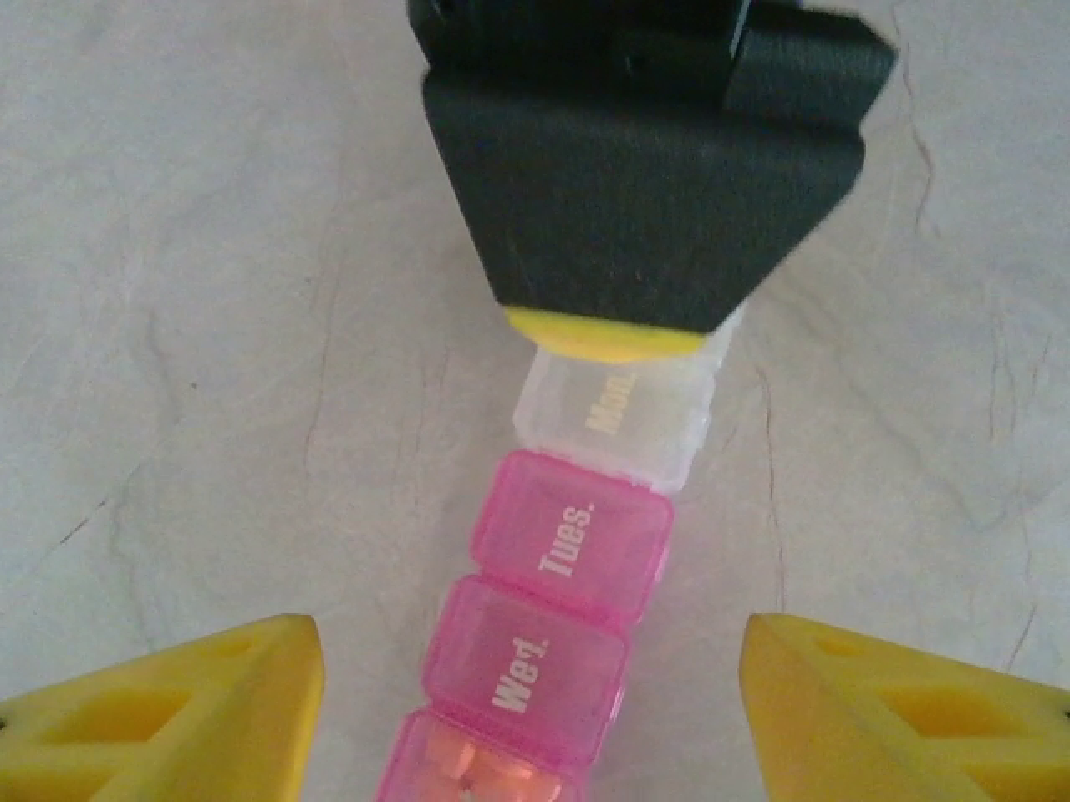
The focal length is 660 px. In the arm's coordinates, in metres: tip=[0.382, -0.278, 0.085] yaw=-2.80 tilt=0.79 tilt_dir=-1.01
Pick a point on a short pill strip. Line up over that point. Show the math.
Short pill strip: at (560, 577)
Spot straight below the gripper: (575, 640)
Gap right in the image ≈ -0.003 m
Gap up in the image ≈ 0.013 m
Image right, in the arm's axes = (cos(yaw), sin(yaw)) = (cos(-2.80), sin(-2.80)) = (-0.942, -0.335)
Image up, in the arm's axes = (-sin(yaw), cos(yaw)) = (0.335, -0.942)
Move = gap right · image right + gap up · image up = -0.003 · (-0.942, -0.335) + 0.013 · (0.335, -0.942) = (0.007, -0.011) m
New position = tip + move = (0.382, -0.278) + (0.007, -0.011) = (0.389, -0.289) m
Distance to move = √(0.007² + (-0.011)²) = 0.013 m
Lined up already (within 0.02 m)? 0.013 < 0.02, so yes
